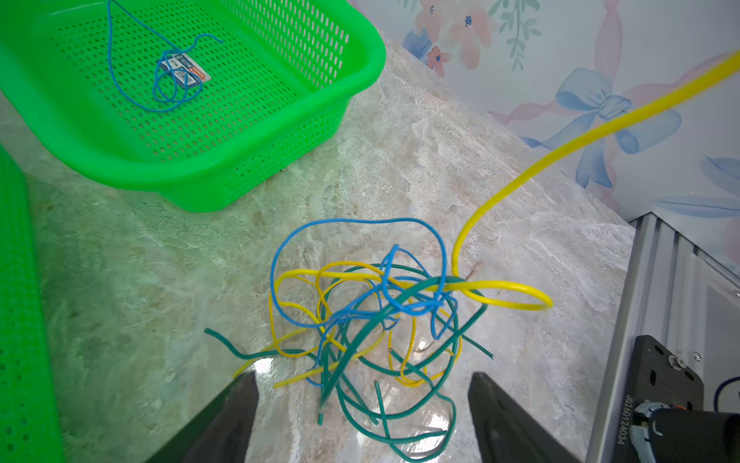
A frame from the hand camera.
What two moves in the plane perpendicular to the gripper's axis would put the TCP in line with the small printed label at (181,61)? Left: 220 millimetres; up: 122 millimetres
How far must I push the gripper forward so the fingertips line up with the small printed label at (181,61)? ~304 millimetres
